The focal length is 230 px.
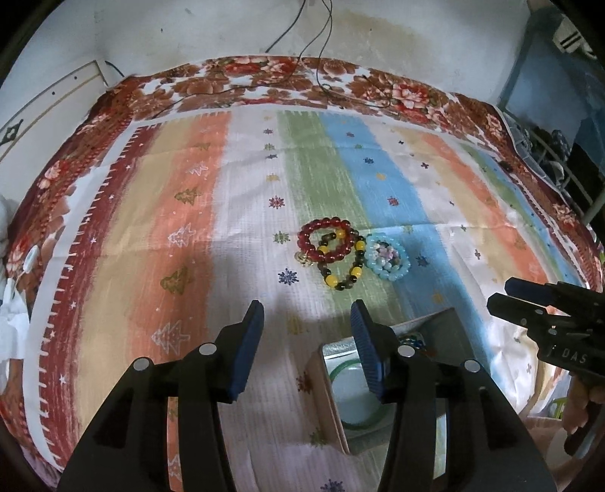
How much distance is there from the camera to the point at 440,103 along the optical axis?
74.2cm

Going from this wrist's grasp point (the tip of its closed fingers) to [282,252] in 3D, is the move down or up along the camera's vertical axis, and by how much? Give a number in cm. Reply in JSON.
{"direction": "up", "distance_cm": 3.1}

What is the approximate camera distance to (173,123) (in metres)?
0.447

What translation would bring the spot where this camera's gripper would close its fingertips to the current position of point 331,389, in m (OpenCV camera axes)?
(0.017, 0.061, 0.009)

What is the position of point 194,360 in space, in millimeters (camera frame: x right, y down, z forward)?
(-39, 38, 68)

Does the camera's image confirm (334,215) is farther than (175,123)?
No

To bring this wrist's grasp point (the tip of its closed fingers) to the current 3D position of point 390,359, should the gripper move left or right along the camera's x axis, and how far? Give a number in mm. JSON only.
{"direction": "right", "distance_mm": 29}

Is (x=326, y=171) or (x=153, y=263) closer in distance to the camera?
(x=153, y=263)

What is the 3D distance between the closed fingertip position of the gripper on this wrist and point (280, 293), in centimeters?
12.2

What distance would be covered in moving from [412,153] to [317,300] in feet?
1.486

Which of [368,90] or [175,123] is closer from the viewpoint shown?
[175,123]

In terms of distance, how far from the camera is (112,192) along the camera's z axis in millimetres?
301

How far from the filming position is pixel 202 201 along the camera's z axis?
1.013ft

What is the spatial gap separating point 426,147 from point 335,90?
1.281 feet

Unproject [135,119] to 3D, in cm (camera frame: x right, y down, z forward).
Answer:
(-49.5, -37.6, 45.6)

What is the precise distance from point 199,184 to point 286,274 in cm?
20.5

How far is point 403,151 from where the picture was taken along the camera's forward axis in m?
0.487

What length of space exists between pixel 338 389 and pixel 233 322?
0.125 meters

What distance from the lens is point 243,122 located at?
1.519 feet

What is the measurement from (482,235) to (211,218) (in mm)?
482

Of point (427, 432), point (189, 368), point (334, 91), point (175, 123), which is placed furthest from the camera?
point (334, 91)

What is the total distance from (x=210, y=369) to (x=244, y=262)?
0.204 m

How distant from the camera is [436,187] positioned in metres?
0.413

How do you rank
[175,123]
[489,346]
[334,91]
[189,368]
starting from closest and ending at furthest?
1. [189,368]
2. [489,346]
3. [175,123]
4. [334,91]

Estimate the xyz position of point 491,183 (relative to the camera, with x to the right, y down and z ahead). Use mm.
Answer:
(555, -198, 512)

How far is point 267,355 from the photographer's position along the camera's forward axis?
8.13 inches

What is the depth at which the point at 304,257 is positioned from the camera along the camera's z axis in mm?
281
